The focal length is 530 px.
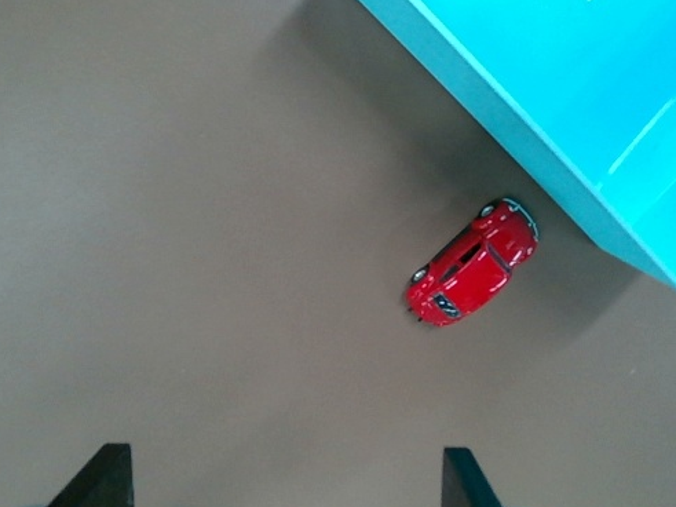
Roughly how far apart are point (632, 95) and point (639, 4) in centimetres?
6.2

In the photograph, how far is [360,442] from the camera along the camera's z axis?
0.437m

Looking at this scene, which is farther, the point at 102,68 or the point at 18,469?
the point at 18,469

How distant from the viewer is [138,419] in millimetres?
402

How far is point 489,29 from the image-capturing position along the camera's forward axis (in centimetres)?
37.3

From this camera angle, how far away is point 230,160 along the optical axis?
366 millimetres

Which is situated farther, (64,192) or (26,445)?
(26,445)

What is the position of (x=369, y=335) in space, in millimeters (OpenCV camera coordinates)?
(24, 64, 415)

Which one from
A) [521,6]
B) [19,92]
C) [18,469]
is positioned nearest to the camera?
[19,92]

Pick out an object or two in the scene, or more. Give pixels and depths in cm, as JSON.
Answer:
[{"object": "toy", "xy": [472, 263], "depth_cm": 37.8}, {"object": "box", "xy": [653, 55], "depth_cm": 39.5}]

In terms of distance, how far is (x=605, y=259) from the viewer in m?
0.430

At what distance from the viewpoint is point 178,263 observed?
0.378 m

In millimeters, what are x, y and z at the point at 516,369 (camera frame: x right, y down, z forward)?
(149, 97, 443)

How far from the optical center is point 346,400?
42.6 cm

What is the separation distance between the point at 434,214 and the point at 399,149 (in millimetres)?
55

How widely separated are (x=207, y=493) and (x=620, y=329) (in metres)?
0.369

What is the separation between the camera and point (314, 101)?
36.5 cm

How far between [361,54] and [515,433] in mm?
334
